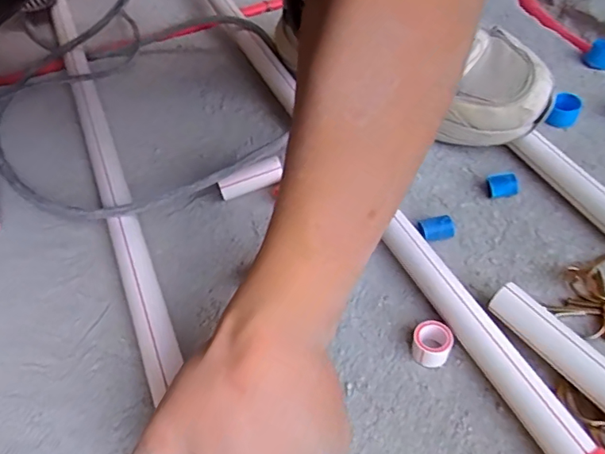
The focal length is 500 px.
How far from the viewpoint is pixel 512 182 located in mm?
420

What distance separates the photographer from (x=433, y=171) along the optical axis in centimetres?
45.4

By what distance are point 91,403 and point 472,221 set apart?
32.1 centimetres

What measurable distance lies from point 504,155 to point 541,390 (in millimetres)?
224

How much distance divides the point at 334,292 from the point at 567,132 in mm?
345

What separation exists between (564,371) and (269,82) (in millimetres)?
381

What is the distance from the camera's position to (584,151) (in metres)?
0.453

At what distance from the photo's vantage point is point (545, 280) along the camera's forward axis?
374 millimetres

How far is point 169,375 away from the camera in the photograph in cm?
32.9

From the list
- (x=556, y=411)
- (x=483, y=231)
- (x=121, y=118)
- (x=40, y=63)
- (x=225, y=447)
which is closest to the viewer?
(x=225, y=447)

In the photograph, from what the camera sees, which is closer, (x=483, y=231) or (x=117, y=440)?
(x=117, y=440)

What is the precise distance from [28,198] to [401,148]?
0.394 m

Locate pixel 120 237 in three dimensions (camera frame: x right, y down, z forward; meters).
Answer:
(-0.149, 0.009, 0.412)

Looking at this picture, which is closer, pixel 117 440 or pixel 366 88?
pixel 366 88

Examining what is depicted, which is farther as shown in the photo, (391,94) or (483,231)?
(483,231)

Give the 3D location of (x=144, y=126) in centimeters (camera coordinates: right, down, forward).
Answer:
(-16.9, -10.8, 54.1)

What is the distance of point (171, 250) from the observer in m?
0.428

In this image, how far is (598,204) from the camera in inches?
14.86

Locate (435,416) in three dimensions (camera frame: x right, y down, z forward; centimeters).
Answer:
(8.5, 12.1, 32.1)

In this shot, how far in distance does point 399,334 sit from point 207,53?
0.433m

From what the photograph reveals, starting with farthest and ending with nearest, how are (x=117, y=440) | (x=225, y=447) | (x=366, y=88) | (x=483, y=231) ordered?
(x=483, y=231), (x=117, y=440), (x=225, y=447), (x=366, y=88)

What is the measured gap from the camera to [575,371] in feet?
0.997

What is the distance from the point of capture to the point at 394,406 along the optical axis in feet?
1.076
